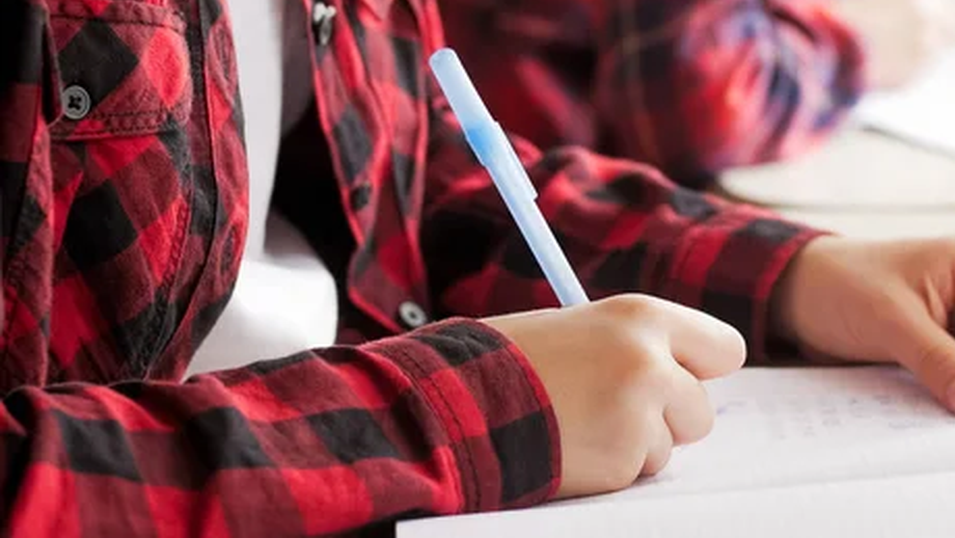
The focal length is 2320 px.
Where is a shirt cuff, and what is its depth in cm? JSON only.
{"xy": [482, 412], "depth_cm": 88.8}
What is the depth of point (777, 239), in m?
1.106
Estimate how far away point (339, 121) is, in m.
1.107
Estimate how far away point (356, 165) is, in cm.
111.5
